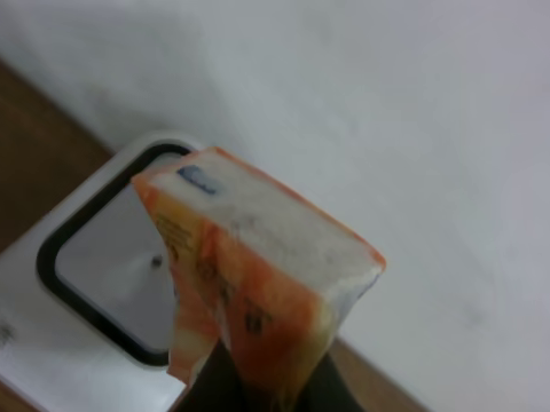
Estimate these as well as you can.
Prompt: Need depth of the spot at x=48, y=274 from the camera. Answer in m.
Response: 0.144 m

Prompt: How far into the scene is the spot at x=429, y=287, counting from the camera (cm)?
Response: 23.8 cm

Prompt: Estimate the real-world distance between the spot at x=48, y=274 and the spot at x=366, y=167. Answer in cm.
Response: 16.0 cm

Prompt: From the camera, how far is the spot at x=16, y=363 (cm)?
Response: 14.9 cm

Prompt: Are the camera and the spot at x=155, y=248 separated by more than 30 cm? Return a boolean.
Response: false

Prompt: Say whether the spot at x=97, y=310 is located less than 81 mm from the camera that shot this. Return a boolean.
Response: false

